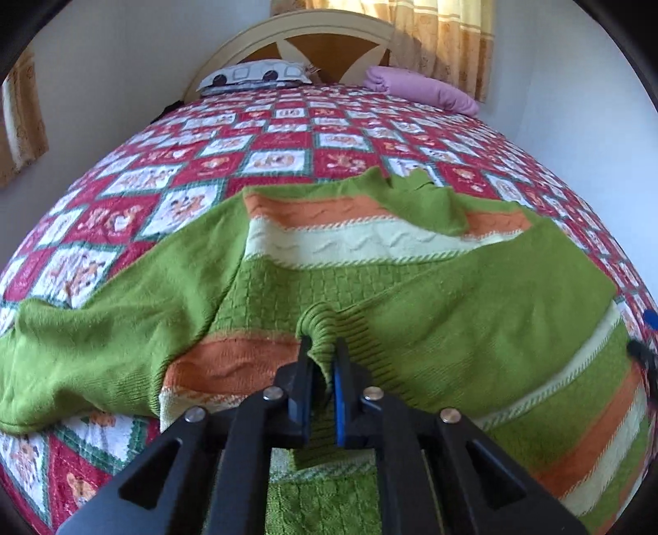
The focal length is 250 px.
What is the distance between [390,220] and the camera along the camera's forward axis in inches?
7.67

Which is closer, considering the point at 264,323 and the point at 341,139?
the point at 264,323

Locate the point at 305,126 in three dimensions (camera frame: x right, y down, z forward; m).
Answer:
(-0.030, -0.294, 0.419)

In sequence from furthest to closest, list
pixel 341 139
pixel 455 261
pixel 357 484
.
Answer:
pixel 341 139
pixel 455 261
pixel 357 484

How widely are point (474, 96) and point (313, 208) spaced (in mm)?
1902

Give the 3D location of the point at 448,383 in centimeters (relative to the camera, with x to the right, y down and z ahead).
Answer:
(6.5, 5.3, 11.0)

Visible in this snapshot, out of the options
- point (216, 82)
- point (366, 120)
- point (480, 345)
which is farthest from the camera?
point (216, 82)

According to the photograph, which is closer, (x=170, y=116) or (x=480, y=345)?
(x=480, y=345)

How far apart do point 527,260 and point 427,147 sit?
0.326 metres

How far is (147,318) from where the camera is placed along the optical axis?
0.125m

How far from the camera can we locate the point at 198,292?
14.6cm

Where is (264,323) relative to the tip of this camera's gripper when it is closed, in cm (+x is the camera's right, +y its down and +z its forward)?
(-3.1, -1.1, 0.3)

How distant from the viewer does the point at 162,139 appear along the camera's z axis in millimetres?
435

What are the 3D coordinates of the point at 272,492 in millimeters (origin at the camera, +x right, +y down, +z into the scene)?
(-21, 93, 79)

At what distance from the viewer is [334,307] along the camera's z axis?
0.489 feet

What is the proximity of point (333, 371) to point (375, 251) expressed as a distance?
0.107 metres

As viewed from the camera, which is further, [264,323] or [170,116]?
[170,116]

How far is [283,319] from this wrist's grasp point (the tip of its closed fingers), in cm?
2.6

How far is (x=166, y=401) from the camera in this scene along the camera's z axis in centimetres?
8.6

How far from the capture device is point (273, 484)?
0.269 ft

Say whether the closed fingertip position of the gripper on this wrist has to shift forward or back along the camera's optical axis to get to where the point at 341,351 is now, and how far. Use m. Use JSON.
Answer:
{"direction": "back", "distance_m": 0.025}

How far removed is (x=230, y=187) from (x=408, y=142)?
357mm

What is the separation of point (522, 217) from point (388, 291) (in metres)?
0.255

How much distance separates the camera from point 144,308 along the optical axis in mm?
131

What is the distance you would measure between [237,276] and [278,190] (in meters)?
0.106

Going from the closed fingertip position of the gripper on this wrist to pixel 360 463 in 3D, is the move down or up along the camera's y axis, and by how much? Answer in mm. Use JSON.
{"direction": "down", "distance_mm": 48}

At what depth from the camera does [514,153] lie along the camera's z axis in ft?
1.890
